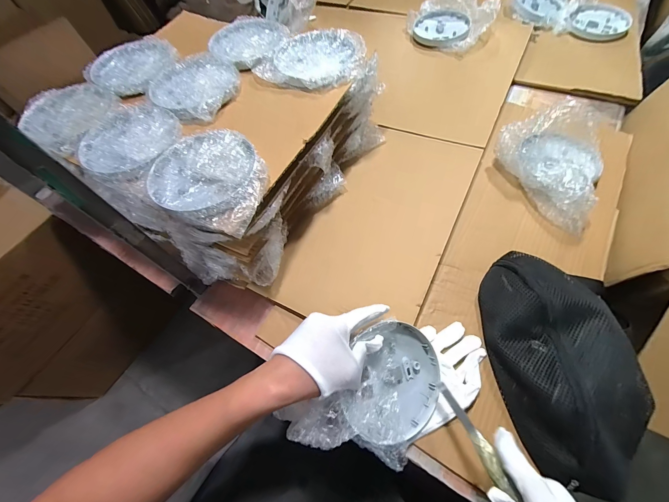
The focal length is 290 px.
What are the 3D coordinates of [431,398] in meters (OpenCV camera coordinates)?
(0.123, 0.187, 0.362)

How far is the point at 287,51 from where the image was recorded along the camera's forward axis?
48.2 cm

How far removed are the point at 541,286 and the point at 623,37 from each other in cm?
76.8

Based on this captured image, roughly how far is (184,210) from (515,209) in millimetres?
510

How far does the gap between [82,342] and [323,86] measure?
0.938m

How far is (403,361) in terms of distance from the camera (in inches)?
14.42

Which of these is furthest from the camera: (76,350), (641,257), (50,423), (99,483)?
(50,423)

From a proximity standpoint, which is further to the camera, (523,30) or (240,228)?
(523,30)

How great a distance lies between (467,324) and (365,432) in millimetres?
208

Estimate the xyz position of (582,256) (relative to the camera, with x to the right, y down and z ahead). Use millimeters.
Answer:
(394, 8, 453)

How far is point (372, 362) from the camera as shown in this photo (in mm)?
351

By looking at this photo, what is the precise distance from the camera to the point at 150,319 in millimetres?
972

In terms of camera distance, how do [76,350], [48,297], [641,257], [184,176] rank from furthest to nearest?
[76,350], [48,297], [641,257], [184,176]

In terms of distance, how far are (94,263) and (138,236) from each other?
0.634 m

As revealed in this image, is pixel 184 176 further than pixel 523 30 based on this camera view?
No

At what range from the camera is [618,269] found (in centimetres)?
42.9

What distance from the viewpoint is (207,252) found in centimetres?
39.9

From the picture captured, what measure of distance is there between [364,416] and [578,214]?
449mm

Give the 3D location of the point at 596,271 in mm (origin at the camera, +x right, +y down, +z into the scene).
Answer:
(397, 31, 434)

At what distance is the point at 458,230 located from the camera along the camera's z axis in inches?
19.09

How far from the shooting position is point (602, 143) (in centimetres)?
57.0

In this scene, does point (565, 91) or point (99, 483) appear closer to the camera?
point (99, 483)

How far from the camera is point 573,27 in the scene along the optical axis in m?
0.707
